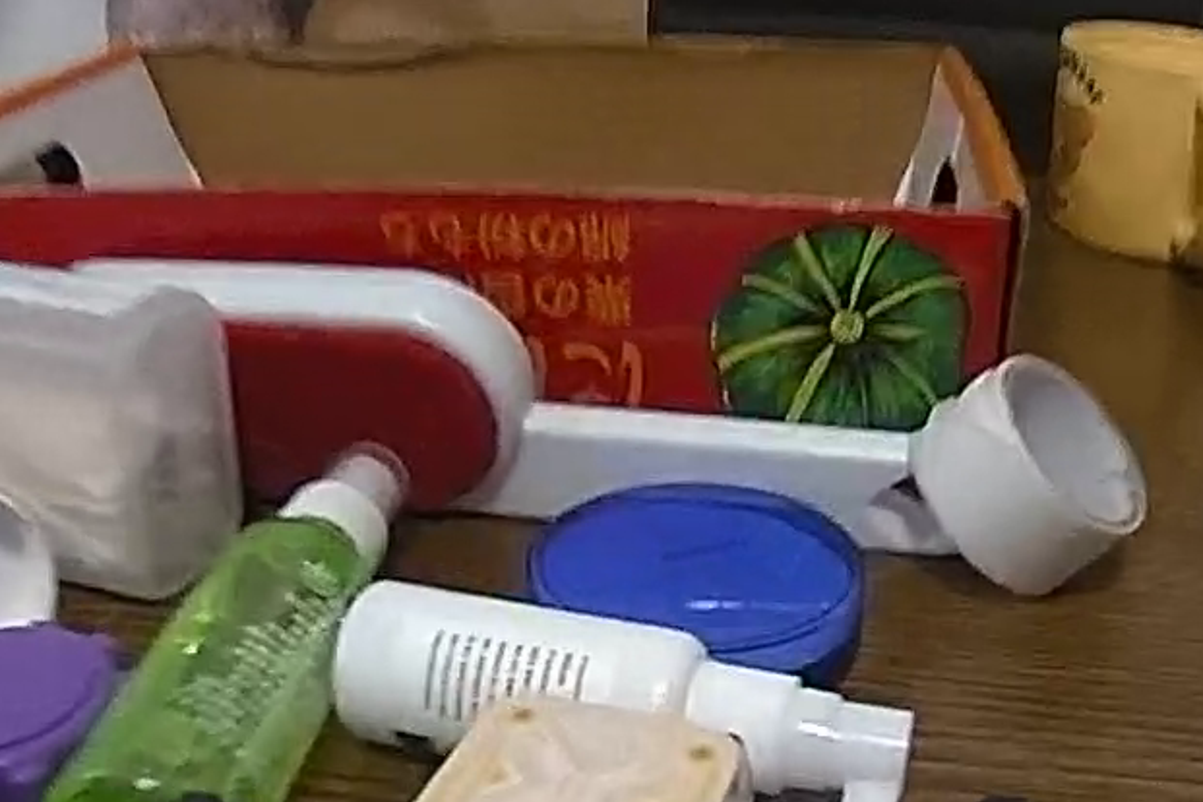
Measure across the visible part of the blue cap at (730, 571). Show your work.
Real size ≈ 6.6 cm
Edges: (560, 518), (861, 612)
Apparent size = √((861 − 560)² + (612 − 518)²) = 315 px
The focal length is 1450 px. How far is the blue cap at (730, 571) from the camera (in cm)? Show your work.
Depth = focal length × real size / apparent size = 1450 × 6.6 / 315 = 30.4 cm
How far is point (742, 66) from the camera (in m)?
0.530
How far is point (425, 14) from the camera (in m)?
0.729
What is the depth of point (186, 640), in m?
0.238
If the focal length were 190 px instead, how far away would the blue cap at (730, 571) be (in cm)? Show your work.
Depth = focal length × real size / apparent size = 190 × 6.6 / 315 = 4.0 cm
